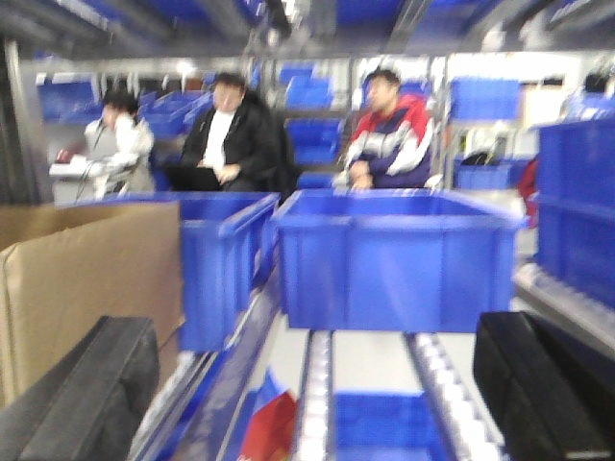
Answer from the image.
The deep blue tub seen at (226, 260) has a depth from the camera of 0.614 metres.
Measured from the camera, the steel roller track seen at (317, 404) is 0.511 metres away.
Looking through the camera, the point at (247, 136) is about 2.756 metres away.
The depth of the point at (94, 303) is 0.379 metres.
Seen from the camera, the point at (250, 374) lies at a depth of 0.601 metres.
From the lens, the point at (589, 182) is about 0.850 metres away.
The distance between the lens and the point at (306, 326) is 0.719 metres.
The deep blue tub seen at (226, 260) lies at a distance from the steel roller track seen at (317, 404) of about 0.212 metres.
